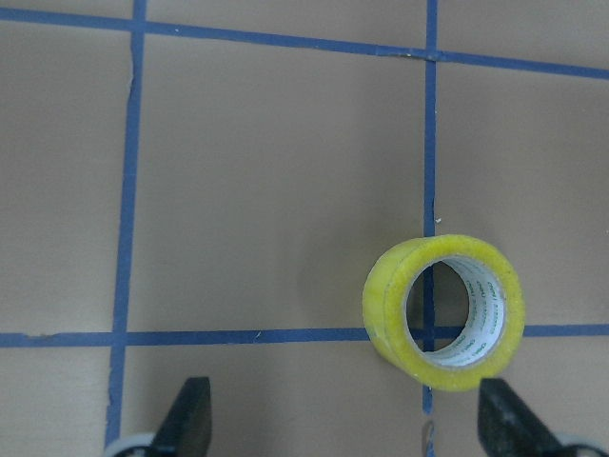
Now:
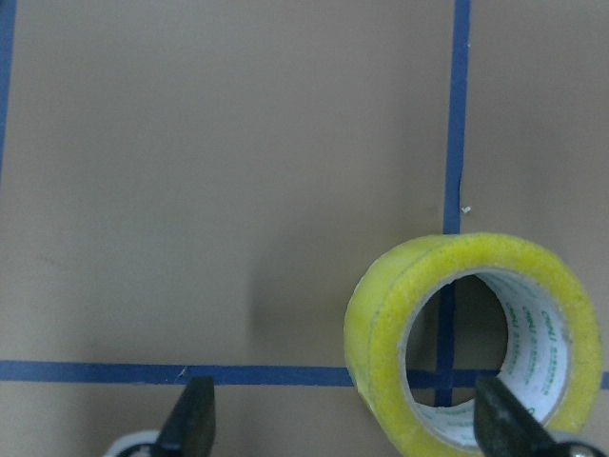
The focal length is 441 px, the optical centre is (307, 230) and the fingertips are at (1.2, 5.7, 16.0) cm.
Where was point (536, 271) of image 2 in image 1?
[482, 256]
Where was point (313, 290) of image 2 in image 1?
[340, 277]
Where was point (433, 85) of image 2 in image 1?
[413, 139]
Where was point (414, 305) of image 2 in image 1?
[410, 279]
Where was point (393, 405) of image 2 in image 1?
[401, 342]
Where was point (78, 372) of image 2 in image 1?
[190, 338]
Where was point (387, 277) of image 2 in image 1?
[392, 264]
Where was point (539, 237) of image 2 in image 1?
[483, 235]
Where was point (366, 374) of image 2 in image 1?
[382, 324]
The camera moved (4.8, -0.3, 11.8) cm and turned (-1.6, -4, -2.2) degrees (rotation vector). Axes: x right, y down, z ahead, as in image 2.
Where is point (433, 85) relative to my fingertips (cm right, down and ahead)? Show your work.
In image 1: (413, 139)
Lens distortion: small
Without the rotation = (413, 139) rotated by (1.6, 4, 2.2) degrees = (451, 129)
Shift in y = 129 − 85 = 44 px
Pixels from centre = 129 − 230 = -101 px
Depth = (focal length × move down − pixels from centre × move ahead) / shift = (441 × (-0.3) − (-101) × 11.8) / 44 = (-132.3 − (-1191.8)) / 44 = 1059.5 / 44 = 24.1 cm
Right of the camera = (x − centre x) × depth / focal length = (433 − 307) × 24.1 / 441 = 6.9 cm
Down from the camera = (y − centre y) × depth / focal length = (85 − 230) × 24.1 / 441 = -7.9 cm
From the fingertips = (right, down, depth) − fingertips = (6.9, -7.9, 24.1) − (1.2, 5.7, 16.0) = (5.7, -13.6, 8.1) cm
If I closed now, would that point be between the fingertips? no
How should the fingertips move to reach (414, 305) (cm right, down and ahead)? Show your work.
In image 1: (410, 279)
Lens distortion: small
Without the rotation = (410, 279) rotated by (1.6, 4, 2.2) degrees = (441, 272)
Shift in y = 272 − 305 = -33 px
Pixels from centre = 272 − 230 = 42 px
Depth = (focal length × move down − pixels from centre × move ahead) / shift = (441 × (-0.3) − 42 × 11.8) / (-33) = (-132.3 − 495.6) / (-33) = -627.9 / (-33) = 19.0 cm
Right of the camera = (x − centre x) × depth / focal length = (414 − 307) × 19.0 / 441 = 4.6 cm
Down from the camera = (y − centre y) × depth / focal length = (305 − 230) × 19.0 / 441 = 3.2 cm
From the fingertips = (right, down, depth) − fingertips = (4.6, 3.2, 19.0) − (1.2, 5.7, 16.0) = (3.4, -2.5, 3.0) cm
If I closed now, would that point be between the fingertips? no
